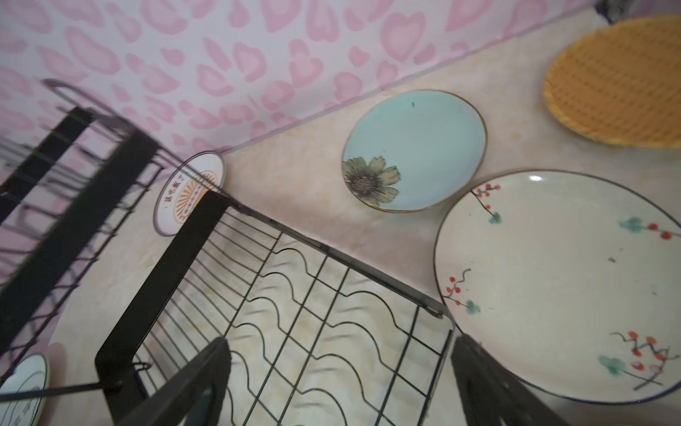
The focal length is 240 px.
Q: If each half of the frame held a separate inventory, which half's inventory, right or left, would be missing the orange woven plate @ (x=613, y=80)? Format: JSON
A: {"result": "left"}
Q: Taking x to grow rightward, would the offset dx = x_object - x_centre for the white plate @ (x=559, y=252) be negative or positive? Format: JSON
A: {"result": "positive"}
